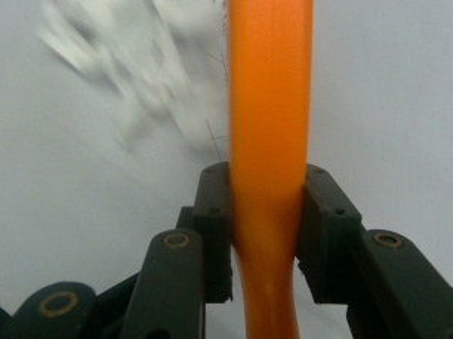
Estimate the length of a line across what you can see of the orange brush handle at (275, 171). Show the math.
Actual size ~ 2.0 cm
Opposite edges: (231, 171), (304, 171)
Size in the image = 304 - 231 = 73 px
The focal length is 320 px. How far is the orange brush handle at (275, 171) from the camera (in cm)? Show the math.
Depth = focal length * actual size / size in the image = 320 * 2.0 / 73 = 8.8 cm
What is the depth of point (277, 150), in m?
0.086
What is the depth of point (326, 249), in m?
0.076
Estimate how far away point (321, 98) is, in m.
0.184
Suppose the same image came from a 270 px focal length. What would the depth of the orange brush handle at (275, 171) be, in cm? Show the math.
Depth = focal length * actual size / size in the image = 270 * 2.0 / 73 = 7.4 cm
